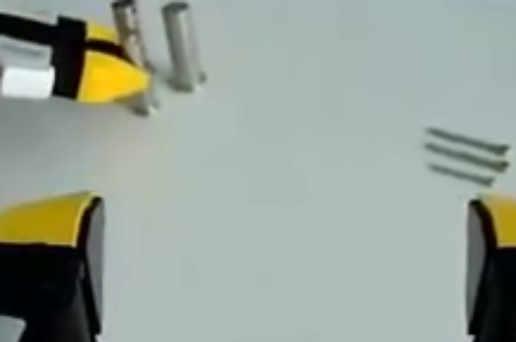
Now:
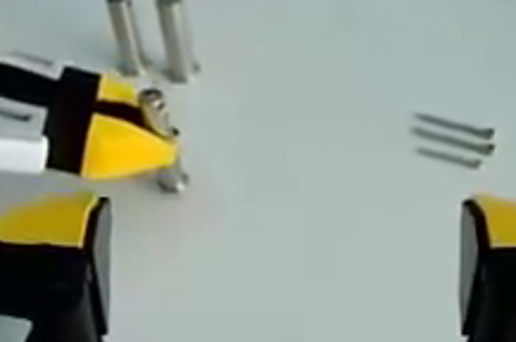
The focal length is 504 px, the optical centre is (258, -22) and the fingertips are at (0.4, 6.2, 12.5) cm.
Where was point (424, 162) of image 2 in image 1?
[436, 178]
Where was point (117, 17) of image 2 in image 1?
[122, 23]
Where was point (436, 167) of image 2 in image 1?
[448, 183]
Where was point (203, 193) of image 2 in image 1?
[203, 196]
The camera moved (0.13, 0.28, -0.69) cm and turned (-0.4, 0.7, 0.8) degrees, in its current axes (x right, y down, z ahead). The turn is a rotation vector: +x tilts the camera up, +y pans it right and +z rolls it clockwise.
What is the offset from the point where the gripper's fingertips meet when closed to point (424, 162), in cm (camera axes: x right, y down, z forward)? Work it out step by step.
In image 1: (436, 178)
Lens distortion: too large to triangulate
Estimated depth: about 26.9 cm
Right of the camera: about 9.7 cm
Down from the camera: about 10.8 cm
Offset = (right, down, depth) - fingertips = (9.7, 10.8, 26.9) - (0.4, 6.2, 12.5) = (9.3, 4.6, 14.4) cm
Between the fingers? no
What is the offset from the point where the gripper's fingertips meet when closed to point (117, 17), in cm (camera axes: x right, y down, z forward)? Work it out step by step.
In image 1: (122, 23)
Lens distortion: small
With the camera's turn undone = (122, 23) rotated by (0.4, -0.7, -0.8) degrees = (116, 22)
Shift in y = 22 - 17 = 5 px, too small to triangulate
Estimated depth: about 36.4 cm
Right of the camera: about -10.5 cm
Down from the camera: about 2.9 cm
Offset = (right, down, depth) - fingertips = (-10.5, 2.9, 36.4) - (0.4, 6.2, 12.5) = (-10.9, -3.3, 23.9) cm
Between the fingers? no
